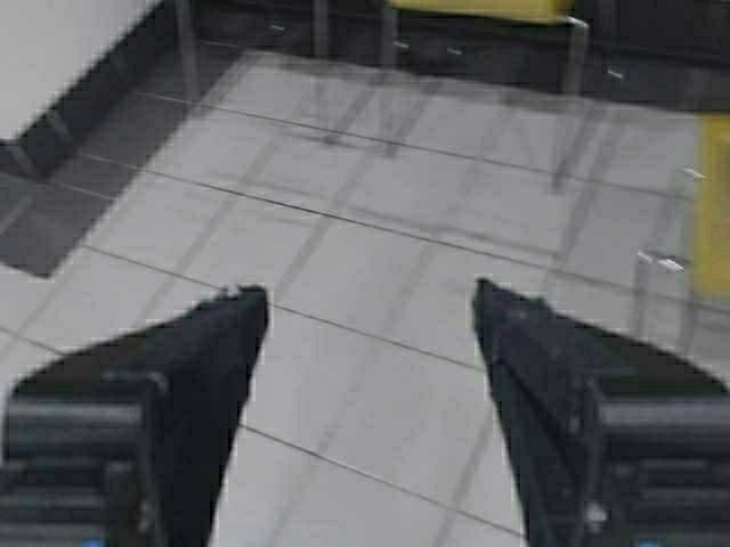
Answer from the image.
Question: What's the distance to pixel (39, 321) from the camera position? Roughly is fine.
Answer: 1.7 metres

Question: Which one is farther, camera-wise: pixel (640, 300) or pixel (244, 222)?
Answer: pixel (244, 222)

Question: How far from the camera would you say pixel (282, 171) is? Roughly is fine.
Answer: 1.9 metres

